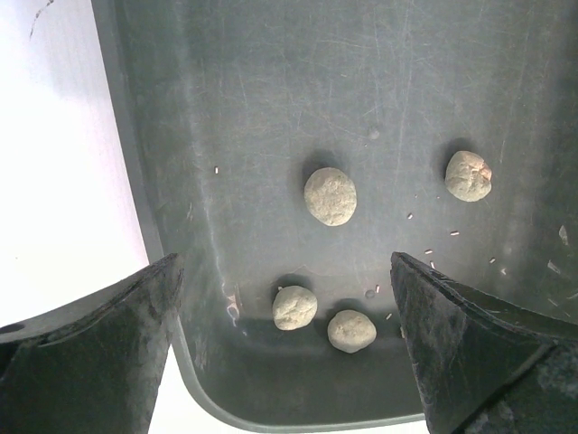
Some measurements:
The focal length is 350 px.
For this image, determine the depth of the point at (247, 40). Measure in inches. 7.6 inches
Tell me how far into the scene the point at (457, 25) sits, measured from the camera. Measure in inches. 7.9 inches
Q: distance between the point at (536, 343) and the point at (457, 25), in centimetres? 20.1 centimetres
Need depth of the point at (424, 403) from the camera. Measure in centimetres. 11.5 centimetres
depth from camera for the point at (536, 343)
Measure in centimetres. 6.1 centimetres
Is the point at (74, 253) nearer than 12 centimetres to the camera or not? no
